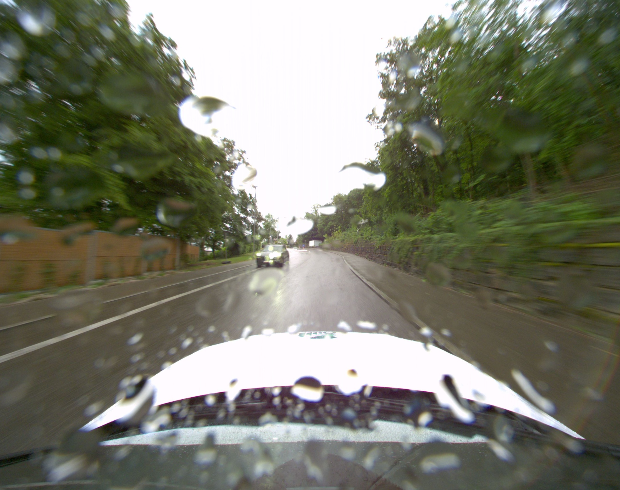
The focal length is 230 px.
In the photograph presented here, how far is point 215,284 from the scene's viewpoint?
9.64m

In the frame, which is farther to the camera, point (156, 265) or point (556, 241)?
point (156, 265)

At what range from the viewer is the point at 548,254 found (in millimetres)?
4581

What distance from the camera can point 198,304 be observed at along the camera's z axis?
6.21 m

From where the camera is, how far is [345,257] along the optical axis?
31.1 metres

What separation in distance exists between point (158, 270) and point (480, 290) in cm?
1353

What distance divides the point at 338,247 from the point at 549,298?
50.1 metres

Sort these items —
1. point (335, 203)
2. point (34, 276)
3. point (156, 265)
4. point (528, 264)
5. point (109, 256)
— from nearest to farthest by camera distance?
point (528, 264), point (34, 276), point (109, 256), point (156, 265), point (335, 203)

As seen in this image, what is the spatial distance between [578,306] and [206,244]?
3554 centimetres

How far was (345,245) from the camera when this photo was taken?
159ft

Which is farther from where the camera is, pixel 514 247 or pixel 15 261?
pixel 15 261

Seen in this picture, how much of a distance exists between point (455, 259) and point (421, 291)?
164 centimetres

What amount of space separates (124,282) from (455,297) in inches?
453

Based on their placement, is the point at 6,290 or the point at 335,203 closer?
the point at 6,290

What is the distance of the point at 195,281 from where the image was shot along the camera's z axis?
10047 millimetres

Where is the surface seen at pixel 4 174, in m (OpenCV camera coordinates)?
(-14.94, -3.29, 11.20)

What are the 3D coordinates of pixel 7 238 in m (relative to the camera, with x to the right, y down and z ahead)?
(-7.93, -0.12, 5.99)

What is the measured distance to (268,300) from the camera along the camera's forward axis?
6.80m

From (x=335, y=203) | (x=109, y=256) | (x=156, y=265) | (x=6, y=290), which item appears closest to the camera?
(x=6, y=290)

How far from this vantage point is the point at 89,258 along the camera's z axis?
8146 mm

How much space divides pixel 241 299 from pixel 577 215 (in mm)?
7907

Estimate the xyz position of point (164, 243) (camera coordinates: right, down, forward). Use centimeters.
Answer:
(-784, 1, 1211)

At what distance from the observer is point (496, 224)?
6595mm
